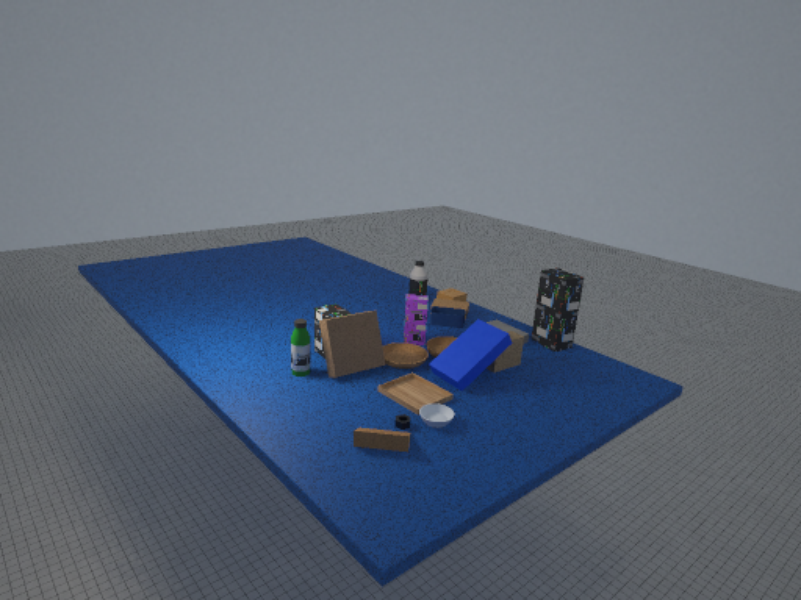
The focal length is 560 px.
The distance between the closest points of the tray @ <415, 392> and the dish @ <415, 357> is 0.033 metres.
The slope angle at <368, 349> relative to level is 68 deg.
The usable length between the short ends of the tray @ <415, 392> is 0.137 metres.
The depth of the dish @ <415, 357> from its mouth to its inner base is 0.018 metres.
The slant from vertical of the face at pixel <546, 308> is 0 deg.
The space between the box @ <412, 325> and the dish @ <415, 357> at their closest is 0.040 metres.
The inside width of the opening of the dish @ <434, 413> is 0.074 metres.
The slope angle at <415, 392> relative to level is 0 deg.
